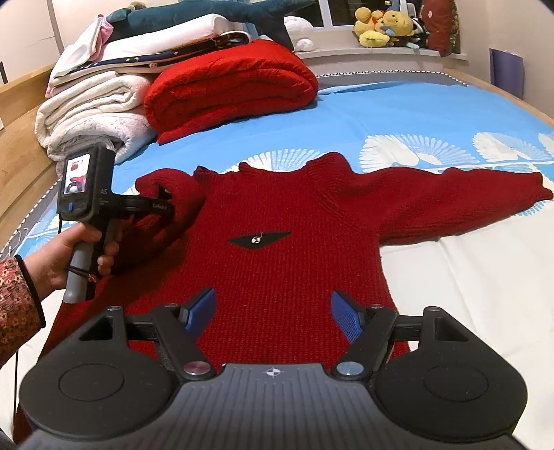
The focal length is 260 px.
What's the length of the vector from the surface at column 436, row 70 to the surface at column 183, row 245? Use inches. A rough figure will do.
60
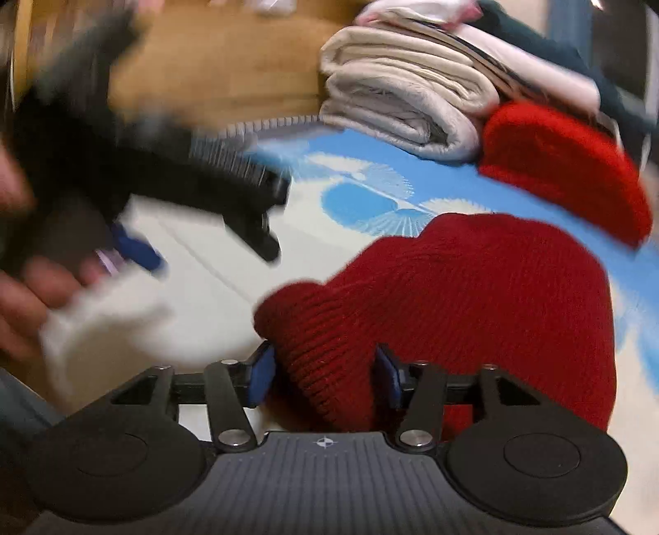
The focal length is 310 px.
What's the length of the vector from the surface at column 289, row 76 to the surface at column 176, row 56? Use inches. A rough figure will do.
16
